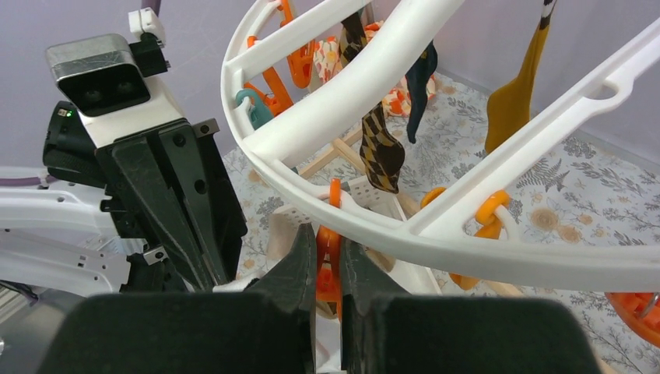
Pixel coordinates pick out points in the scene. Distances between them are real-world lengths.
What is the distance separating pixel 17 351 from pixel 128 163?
2.420 feet

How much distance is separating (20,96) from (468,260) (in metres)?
0.756

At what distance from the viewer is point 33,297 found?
0.714 meters

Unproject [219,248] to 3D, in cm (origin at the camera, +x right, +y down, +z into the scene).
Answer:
(-7.4, 3.7, 21.7)

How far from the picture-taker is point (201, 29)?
67.4cm

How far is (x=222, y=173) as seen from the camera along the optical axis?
0.249m

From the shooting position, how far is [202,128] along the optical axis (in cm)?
24.1

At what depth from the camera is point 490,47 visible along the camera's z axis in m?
0.661

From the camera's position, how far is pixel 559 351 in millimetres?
31

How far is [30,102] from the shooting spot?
0.576 m

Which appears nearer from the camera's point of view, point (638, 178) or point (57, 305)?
point (638, 178)

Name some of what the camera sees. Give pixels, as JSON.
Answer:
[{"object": "mustard sock", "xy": [514, 93]}, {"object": "ring", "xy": [373, 101]}]

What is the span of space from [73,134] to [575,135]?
74.2cm

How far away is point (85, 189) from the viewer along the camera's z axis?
1.036 feet

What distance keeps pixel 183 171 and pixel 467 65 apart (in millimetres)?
700

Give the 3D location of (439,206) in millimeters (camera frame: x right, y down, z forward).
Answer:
(34, 5, 107)

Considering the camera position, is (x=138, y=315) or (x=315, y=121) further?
(x=315, y=121)

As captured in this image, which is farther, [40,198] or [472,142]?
[472,142]
